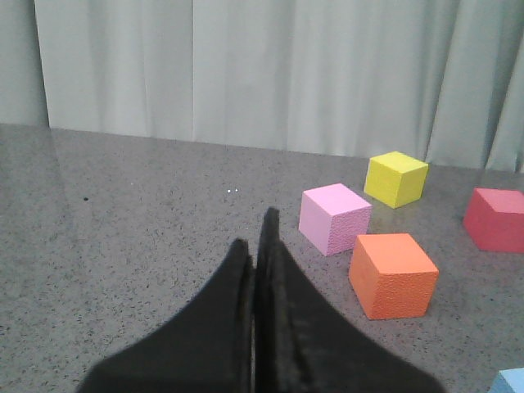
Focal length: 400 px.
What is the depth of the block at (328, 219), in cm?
50.5
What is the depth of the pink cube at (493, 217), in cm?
53.1
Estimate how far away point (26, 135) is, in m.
0.769
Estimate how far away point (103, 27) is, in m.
0.716
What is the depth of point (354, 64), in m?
0.698
